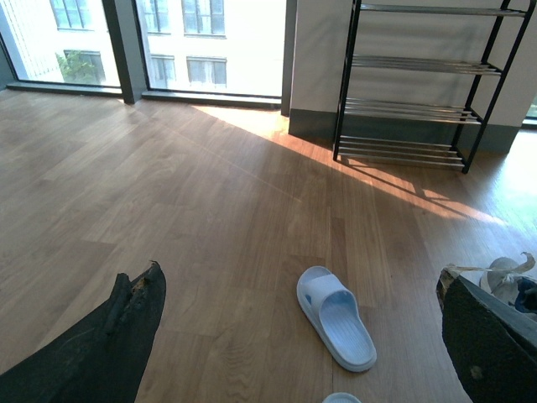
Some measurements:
**Question:** How far is the pale slide sandal at pixel (327,302) from where the picture was taken, in centimeters?
**Answer:** 66.6

**Question:** How long is the pale slide sandal at pixel (327,302) from one end to the other, in centimeters?
**Answer:** 22.7

